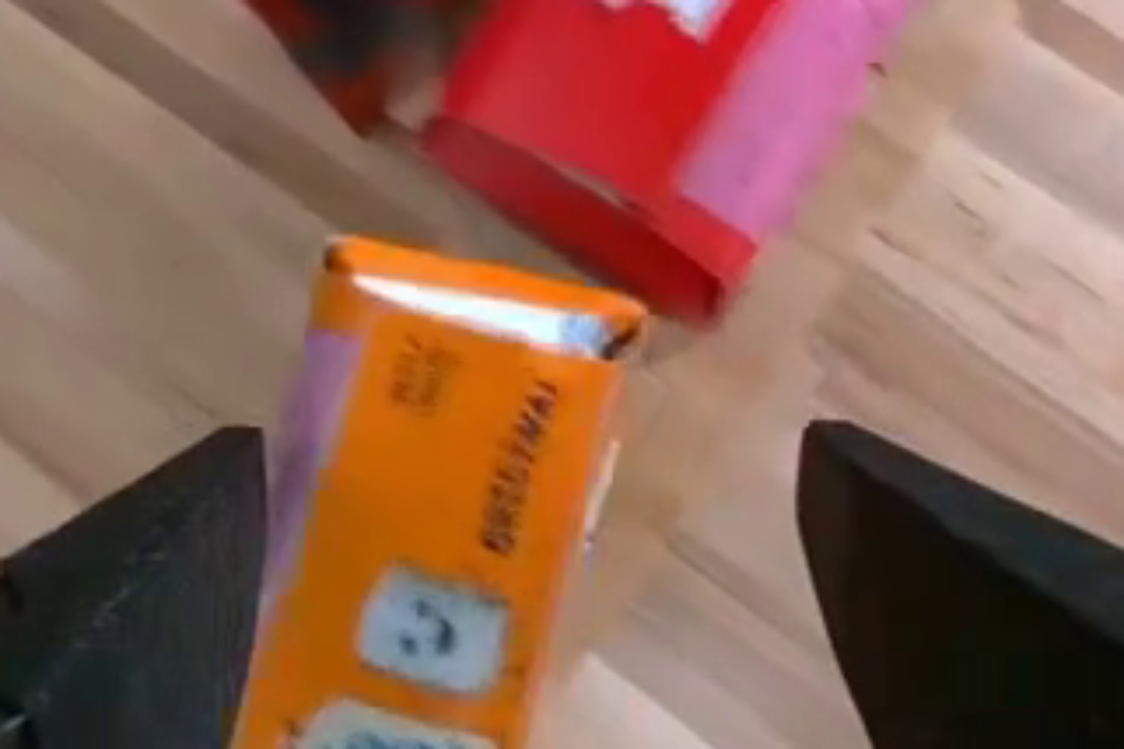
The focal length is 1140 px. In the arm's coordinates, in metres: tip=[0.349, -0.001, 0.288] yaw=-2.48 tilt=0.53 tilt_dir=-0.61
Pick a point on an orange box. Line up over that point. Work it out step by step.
Orange box: pixel (474, 327)
Where the gripper would land: (555, 468)
Error right in the picture ≈ -0.008 m
Error up in the picture ≈ 0.015 m
Picture right, in the arm's axes = (cos(yaw), sin(yaw)) = (cos(-2.48), sin(-2.48)) = (-0.789, -0.614)
Picture up, in the arm's axes = (-sin(yaw), cos(yaw)) = (0.614, -0.789)
Move = error right × picture right + error up × picture up = -0.008 × (-0.789, -0.614) + 0.015 × (0.614, -0.789) = (0.016, -0.007) m
Target = tip + move = (0.349, -0.001) + (0.016, -0.007) = (0.365, -0.008) m
Length of the move = √(0.016² + (-0.007)²) = 0.017 m
Lined up already (within 0.02 m)? 0.017 < 0.02, so yes
